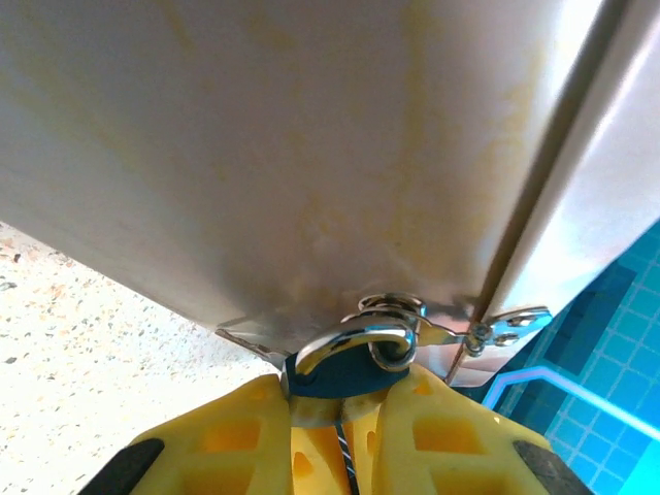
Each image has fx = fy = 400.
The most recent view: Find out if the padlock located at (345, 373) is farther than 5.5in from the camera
No
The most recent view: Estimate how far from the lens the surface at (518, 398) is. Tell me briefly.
24.5in.
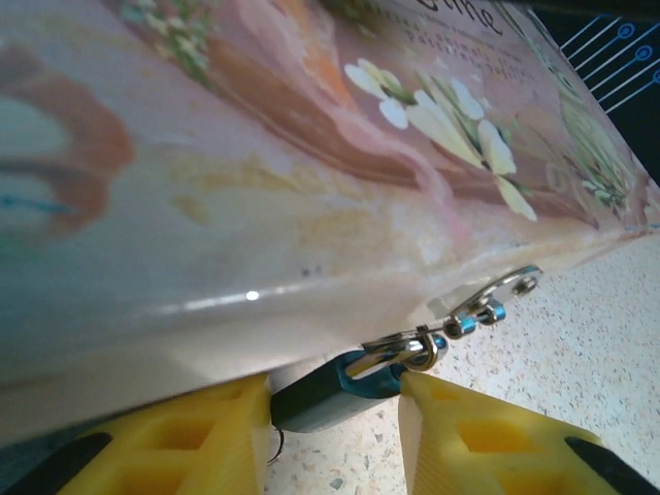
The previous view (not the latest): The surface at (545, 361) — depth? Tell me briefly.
Around 24.1in.
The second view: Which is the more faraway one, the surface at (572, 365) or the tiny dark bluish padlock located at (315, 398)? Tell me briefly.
The surface at (572, 365), by depth.
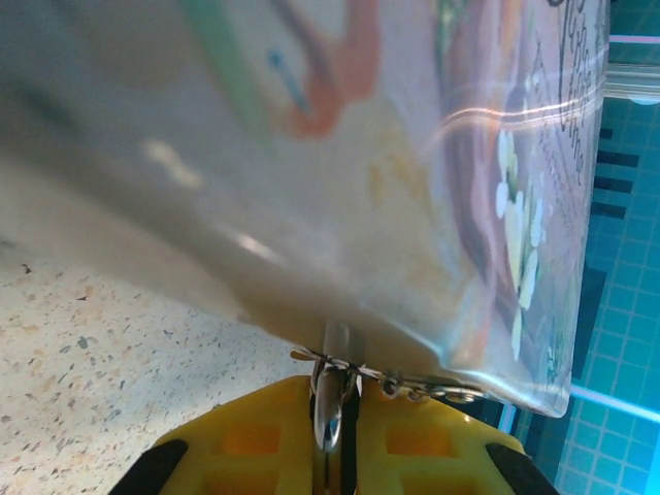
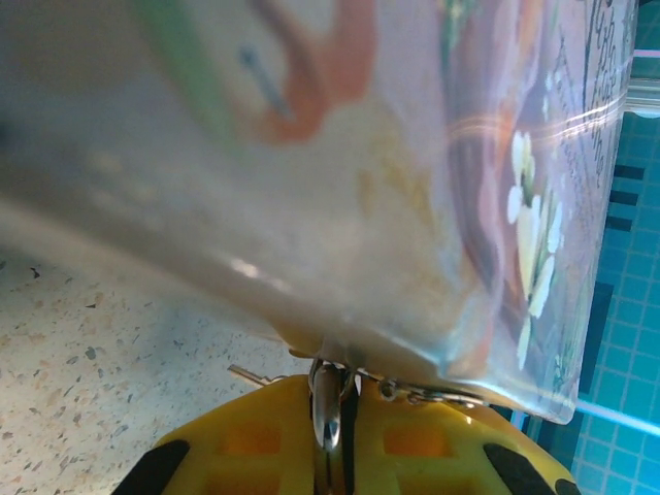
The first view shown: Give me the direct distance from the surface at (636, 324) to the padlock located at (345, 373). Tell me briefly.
Approximately 26.1in.
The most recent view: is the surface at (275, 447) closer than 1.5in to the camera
No
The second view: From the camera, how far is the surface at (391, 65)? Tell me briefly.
2.6in.
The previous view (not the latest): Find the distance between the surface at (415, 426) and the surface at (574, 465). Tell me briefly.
Looks like 28.4in.
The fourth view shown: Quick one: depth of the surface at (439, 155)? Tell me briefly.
Roughly 2.7in.
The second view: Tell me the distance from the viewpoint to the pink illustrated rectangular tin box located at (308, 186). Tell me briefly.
About 1.8in from the camera.
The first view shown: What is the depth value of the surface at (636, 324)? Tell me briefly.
Around 22.4in.
